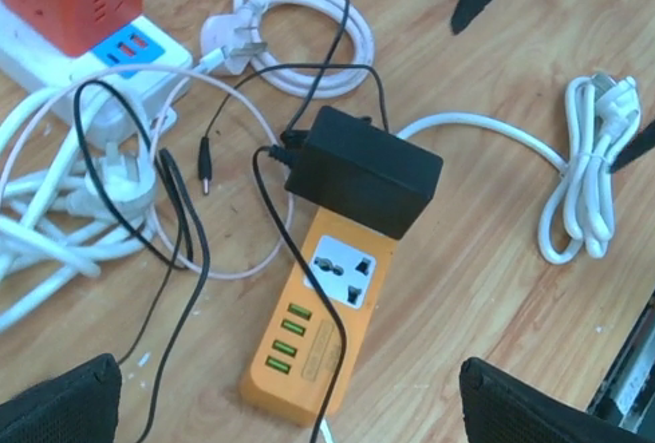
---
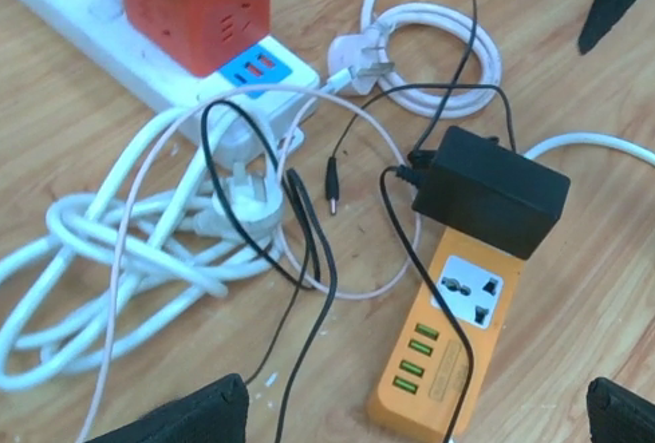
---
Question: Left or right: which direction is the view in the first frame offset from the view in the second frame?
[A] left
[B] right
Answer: B

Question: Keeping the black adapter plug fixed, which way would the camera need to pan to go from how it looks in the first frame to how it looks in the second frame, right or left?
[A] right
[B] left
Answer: B

